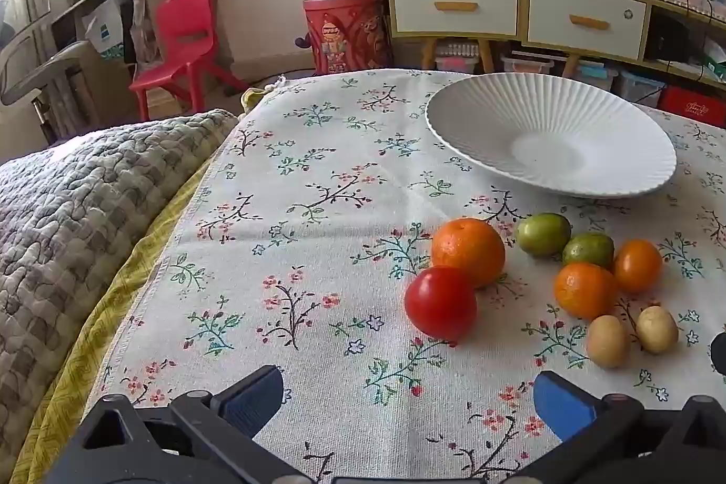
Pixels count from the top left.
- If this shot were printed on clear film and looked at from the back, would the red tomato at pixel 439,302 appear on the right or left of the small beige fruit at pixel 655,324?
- right
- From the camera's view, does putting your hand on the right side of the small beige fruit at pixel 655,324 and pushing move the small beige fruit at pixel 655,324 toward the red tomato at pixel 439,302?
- yes
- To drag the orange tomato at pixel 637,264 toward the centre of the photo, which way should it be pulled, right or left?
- left
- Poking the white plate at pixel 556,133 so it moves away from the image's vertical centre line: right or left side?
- left
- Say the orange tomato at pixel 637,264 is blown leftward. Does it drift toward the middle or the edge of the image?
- the middle
